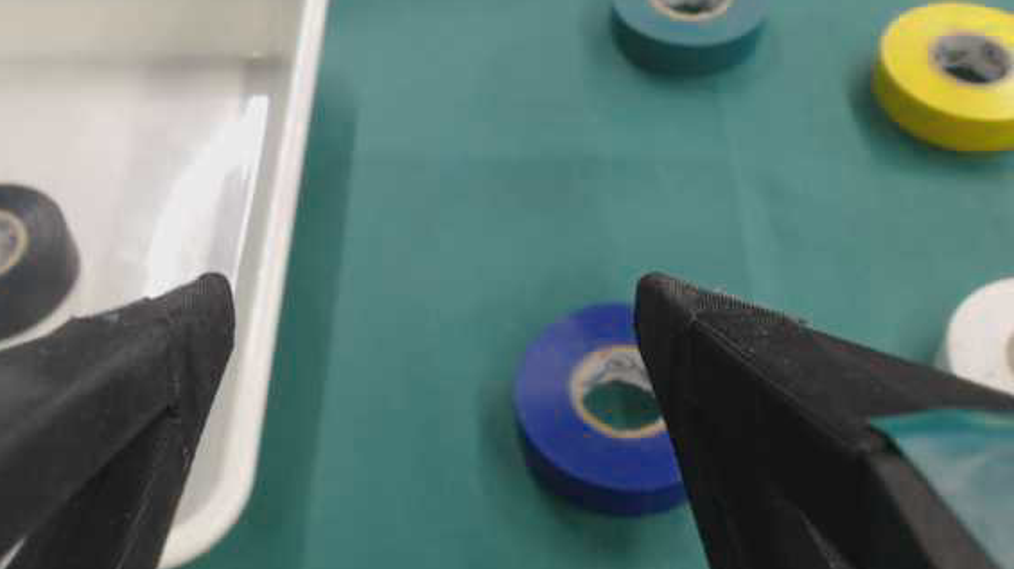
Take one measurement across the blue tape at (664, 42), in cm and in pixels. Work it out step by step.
Physical span ~ 6.7 cm
Opposite edges: (614, 14), (765, 14)
Span in pixels = 765 - 614 = 151 px
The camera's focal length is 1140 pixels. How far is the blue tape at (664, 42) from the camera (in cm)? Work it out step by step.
Distance from the camera = focal length * physical span / span in pixels = 1140 * 6.7 / 151 = 50.6 cm
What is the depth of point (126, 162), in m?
0.494
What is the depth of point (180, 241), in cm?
46.5
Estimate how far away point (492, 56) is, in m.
0.529
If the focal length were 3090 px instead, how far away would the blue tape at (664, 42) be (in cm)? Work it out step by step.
Distance from the camera = focal length * physical span / span in pixels = 3090 * 6.7 / 151 = 137.1 cm
